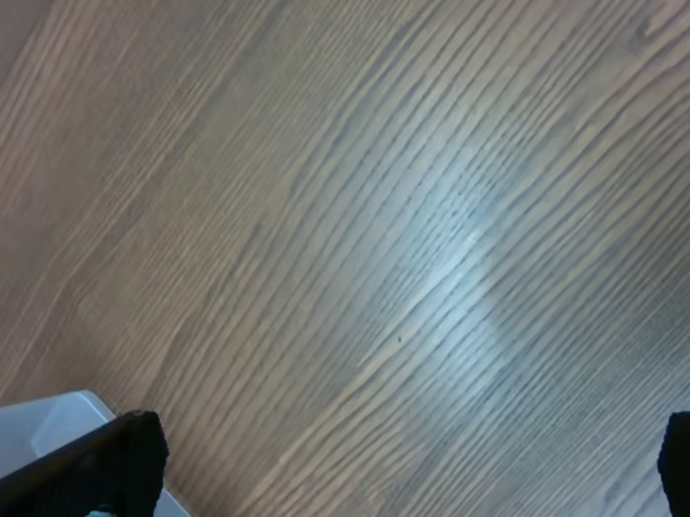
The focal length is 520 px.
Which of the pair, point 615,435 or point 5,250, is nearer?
point 615,435

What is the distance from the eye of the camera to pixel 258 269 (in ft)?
1.257

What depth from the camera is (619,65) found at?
289mm

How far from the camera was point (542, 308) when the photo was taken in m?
0.312

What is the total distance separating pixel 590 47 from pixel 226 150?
25.3 cm

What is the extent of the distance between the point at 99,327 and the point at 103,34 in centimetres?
22.9

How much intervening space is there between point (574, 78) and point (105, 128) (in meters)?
0.347

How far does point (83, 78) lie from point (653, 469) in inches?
19.37

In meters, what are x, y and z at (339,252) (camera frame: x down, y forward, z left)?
(-0.004, 0.359, 0.003)

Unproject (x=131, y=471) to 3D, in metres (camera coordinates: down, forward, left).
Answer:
(0.035, 0.092, 0.035)

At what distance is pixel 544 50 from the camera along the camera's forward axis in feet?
0.997

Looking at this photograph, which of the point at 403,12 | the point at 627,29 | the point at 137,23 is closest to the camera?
the point at 627,29

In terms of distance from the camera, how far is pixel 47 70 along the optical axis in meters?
0.445

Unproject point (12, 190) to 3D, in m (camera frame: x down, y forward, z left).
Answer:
(-0.057, 0.465, 0.274)

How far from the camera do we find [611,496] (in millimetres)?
301

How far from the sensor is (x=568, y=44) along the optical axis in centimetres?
29.9

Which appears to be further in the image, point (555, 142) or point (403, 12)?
point (403, 12)

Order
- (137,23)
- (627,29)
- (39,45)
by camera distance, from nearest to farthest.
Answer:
(627,29)
(137,23)
(39,45)

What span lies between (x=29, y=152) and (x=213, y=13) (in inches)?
7.80

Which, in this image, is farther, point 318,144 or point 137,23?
point 137,23

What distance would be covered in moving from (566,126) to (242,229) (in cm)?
23.0

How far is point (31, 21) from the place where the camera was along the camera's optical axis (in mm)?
446

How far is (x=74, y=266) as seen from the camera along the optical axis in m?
0.444
